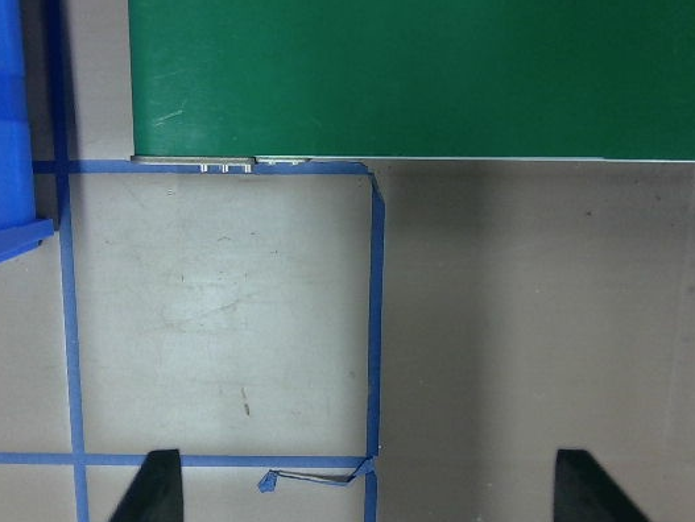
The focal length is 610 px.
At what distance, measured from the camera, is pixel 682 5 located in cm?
37.8

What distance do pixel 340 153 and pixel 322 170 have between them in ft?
0.238

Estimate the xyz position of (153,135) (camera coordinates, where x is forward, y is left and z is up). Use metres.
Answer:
(0.382, 0.123, 0.080)

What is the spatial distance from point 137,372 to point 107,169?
0.530 ft

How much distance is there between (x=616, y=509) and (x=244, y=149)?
0.313 meters

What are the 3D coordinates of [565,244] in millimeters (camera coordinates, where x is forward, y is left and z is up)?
(475, -167, 13)

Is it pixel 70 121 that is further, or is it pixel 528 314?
pixel 528 314

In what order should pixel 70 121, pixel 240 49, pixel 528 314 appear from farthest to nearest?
pixel 528 314
pixel 70 121
pixel 240 49

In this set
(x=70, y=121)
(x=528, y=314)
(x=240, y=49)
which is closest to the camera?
(x=240, y=49)

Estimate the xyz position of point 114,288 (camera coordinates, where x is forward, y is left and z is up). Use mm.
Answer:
(471, 182, -21)

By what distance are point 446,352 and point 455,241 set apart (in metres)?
0.089

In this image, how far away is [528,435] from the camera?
19.85 inches

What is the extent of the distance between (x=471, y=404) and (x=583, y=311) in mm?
114

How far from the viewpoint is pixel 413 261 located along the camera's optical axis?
47.4cm

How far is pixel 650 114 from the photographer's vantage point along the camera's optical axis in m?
0.388

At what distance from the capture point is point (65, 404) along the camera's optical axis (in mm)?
489

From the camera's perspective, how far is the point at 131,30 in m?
0.372

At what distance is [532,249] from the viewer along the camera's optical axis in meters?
0.475

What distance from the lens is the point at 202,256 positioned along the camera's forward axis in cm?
46.9

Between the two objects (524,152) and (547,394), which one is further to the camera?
(547,394)

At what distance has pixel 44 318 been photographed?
475mm

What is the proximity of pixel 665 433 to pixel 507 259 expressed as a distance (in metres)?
0.197
